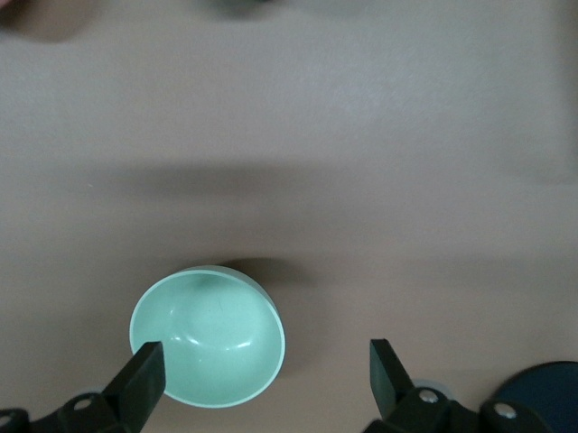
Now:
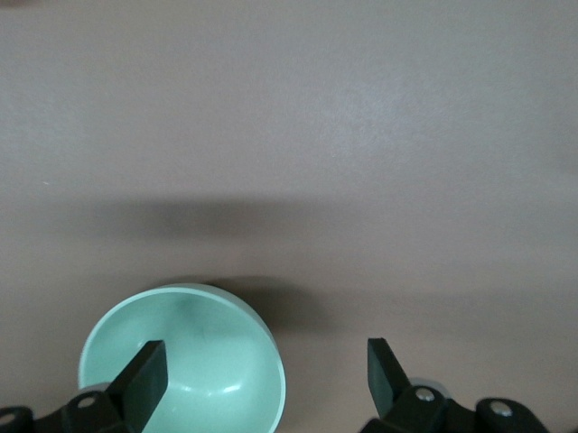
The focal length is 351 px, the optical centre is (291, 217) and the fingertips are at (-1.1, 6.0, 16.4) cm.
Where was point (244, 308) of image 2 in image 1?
[251, 283]
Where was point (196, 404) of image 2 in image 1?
[216, 356]
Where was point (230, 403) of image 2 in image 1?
[243, 356]
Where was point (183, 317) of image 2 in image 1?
[204, 289]
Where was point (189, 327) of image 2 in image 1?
[208, 297]
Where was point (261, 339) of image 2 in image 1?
[266, 307]
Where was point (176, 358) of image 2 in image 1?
[200, 322]
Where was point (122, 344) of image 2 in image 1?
[158, 312]
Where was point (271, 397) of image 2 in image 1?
[274, 352]
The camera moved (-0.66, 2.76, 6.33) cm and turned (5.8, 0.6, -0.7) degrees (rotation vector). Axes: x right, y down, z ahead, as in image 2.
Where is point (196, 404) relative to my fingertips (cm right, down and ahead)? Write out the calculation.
In image 1: (216, 356)
Lens distortion: small
Corrected for the turn = (216, 356) rotated by (-5.8, -0.6, 0.7) degrees = (207, 398)
Disparity in x = 207 - 196 = 11 px
Pixels from centre = 207 - 291 = -84 px
Depth = (focal length · move right - pixels from centre · move ahead) / disparity = (351 · (-0.66) - (-84) · 6.33) / 11 = (-231.66 - (-531.72)) / 11 = 300.06 / 11 = 27.3 cm
Right of the camera ≈ -7.5 cm
Down from the camera ≈ 14.7 cm
Offset = (right, down, depth) - fingertips = (-7.5, 14.7, 27.3) - (-1.1, 6.0, 16.4) = (-6.4, 8.7, 10.9) cm
Between the fingers? no
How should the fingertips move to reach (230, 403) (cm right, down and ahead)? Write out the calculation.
In image 1: (243, 356)
Lens distortion: small
Corrected for the turn = (243, 356) rotated by (-5.8, -0.6, 0.7) degrees = (235, 399)
Disparity in x = 235 - 230 = 5 px, too small to triangulate
Estimated depth ≈ 26.3 cm
Right of the camera ≈ -4.6 cm
Down from the camera ≈ 14.1 cm
Offset = (right, down, depth) - fingertips = (-4.6, 14.1, 26.3) - (-1.1, 6.0, 16.4) = (-3.5, 8.1, 9.9) cm
Between the fingers? no
